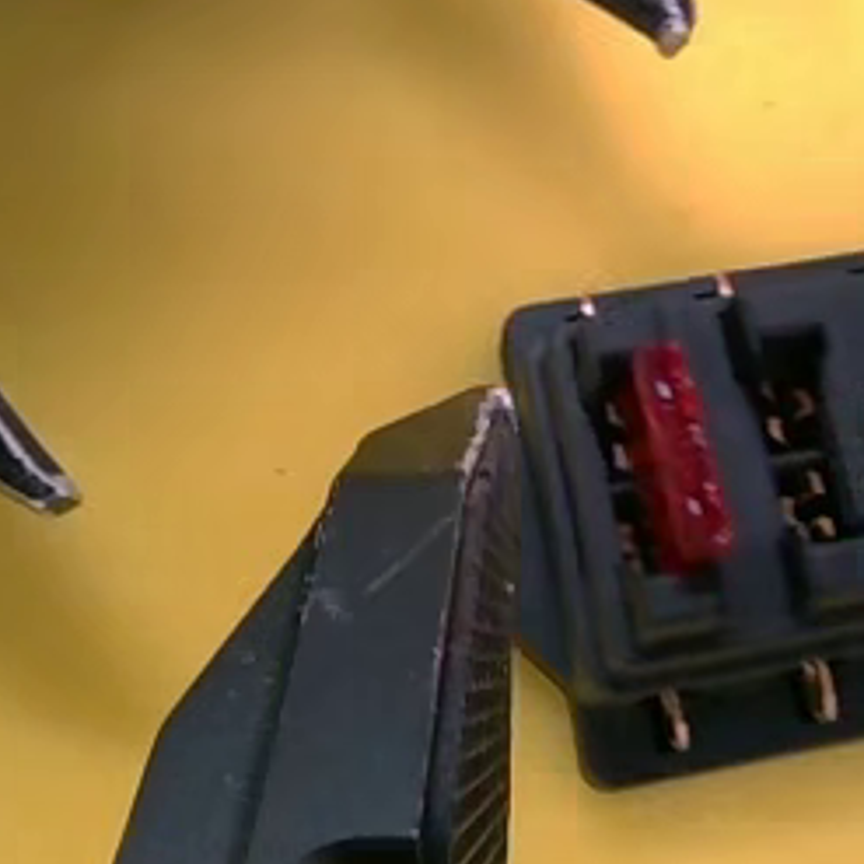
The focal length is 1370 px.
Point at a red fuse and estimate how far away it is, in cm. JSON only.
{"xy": [659, 411], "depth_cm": 13.4}
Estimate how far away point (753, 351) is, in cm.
13.9
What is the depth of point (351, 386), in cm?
15.4
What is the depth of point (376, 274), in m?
0.16
